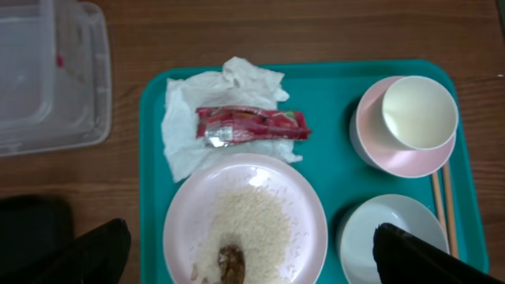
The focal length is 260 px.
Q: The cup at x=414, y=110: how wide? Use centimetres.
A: Best guess: 8.2 cm.
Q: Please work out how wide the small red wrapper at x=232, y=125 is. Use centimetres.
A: About 3.9 cm across.
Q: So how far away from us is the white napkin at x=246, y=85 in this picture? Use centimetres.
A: 30.8 cm, roughly.
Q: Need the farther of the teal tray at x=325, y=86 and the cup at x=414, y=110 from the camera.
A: The more distant is the teal tray.
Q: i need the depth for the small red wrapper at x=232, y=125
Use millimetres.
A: Maybe 292 mm.
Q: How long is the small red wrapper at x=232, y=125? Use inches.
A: Probably 5.0 in.
